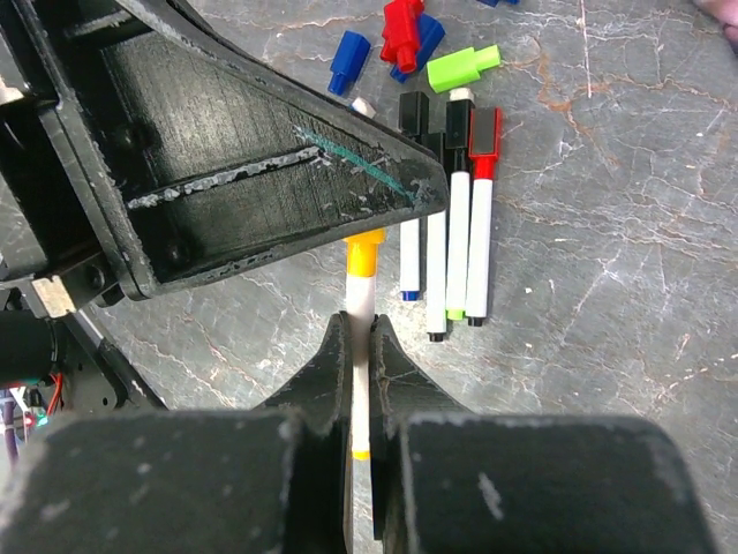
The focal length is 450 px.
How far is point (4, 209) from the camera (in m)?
0.10
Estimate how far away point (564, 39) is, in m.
0.21
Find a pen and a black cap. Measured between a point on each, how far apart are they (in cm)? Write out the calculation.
Pen: pixel (488, 118), depth ≈ 21.0 cm
Black cap: pixel (413, 103), depth ≈ 22.8 cm
Difference across the image ≈ 3.6 cm
Depth difference = 22.8 - 21.0 = 1.8 cm
Straight-line distance = sqrt(difference across the image^2 + depth difference^2) = sqrt(3.6^2 + 1.8^2) = 4.0 cm
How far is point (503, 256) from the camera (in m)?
0.22
